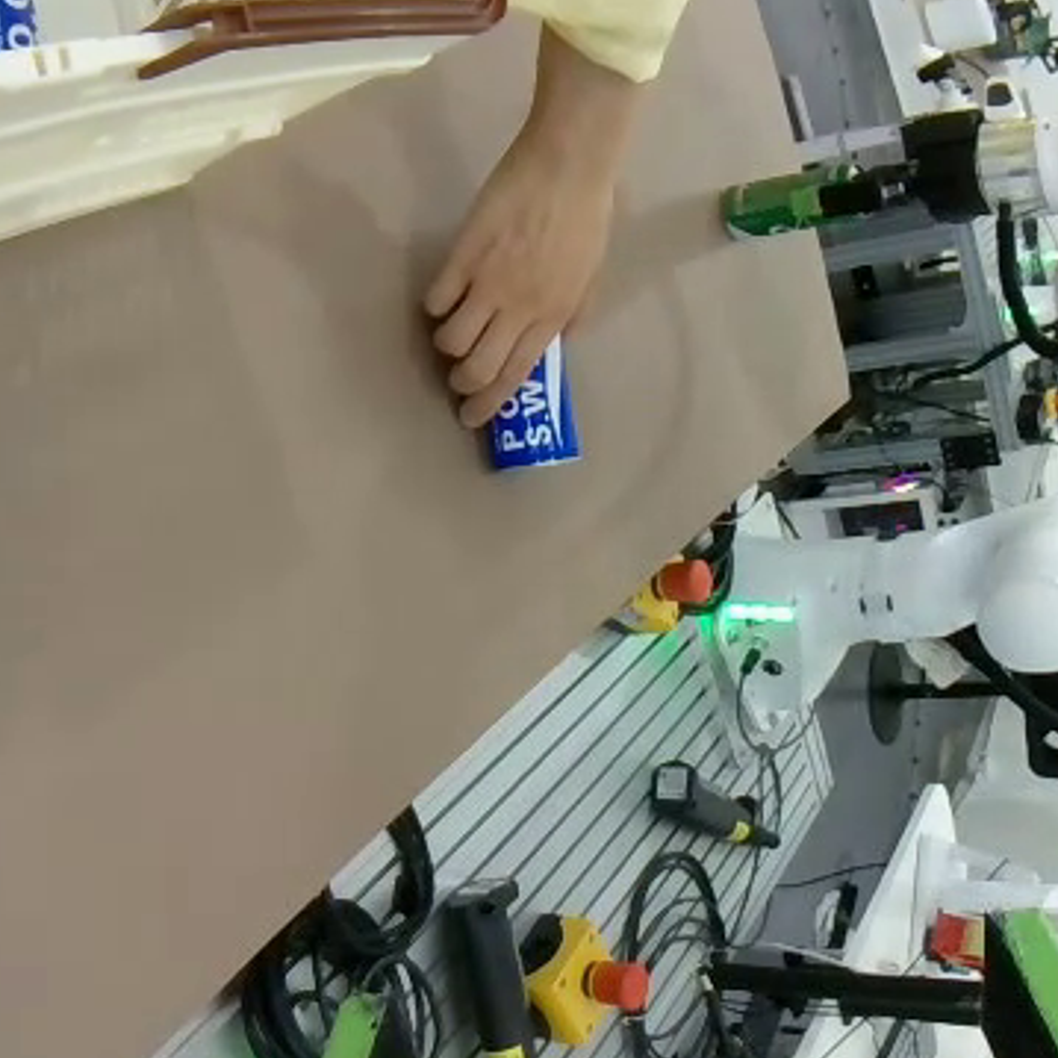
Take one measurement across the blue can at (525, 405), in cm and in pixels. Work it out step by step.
Actual span ≈ 4.4 cm
Edge pixels: (501, 410), (571, 398)
Apparent span = sqrt((571 - 501)^2 + (410 - 398)^2) = 71 px
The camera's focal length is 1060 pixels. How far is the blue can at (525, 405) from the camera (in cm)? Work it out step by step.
Depth = focal length * actual span / apparent span = 1060 * 4.4 / 71 = 65.7 cm
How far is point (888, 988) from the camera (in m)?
0.94
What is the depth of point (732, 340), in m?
0.94
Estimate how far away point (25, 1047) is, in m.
0.37
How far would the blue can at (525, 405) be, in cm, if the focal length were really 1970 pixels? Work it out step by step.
Depth = focal length * actual span / apparent span = 1970 * 4.4 / 71 = 122.1 cm
